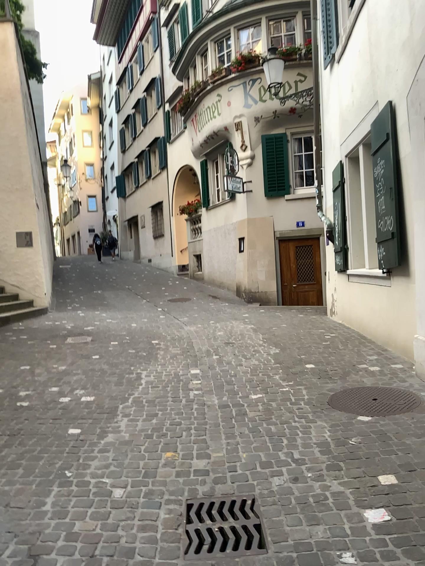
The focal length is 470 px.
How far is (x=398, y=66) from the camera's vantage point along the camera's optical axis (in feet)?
14.2

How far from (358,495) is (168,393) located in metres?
2.09

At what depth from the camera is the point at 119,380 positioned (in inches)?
181

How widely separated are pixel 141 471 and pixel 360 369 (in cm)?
261

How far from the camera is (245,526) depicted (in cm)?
223

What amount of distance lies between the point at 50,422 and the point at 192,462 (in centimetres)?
127

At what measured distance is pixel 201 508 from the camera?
2396 millimetres

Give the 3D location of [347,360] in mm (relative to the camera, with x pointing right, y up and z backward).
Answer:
(1419, -873, -4922)

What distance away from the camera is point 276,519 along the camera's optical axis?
2.25 m

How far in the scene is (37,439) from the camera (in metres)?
3.22

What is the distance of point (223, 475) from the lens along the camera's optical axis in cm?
272

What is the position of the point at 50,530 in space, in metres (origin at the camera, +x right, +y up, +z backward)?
(-0.75, -1.18, -2.19)

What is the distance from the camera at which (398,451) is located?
9.28ft

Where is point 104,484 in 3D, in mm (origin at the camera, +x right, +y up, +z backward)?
(-596, -1150, -2613)

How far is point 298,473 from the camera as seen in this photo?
268 cm

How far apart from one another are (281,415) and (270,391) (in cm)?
58
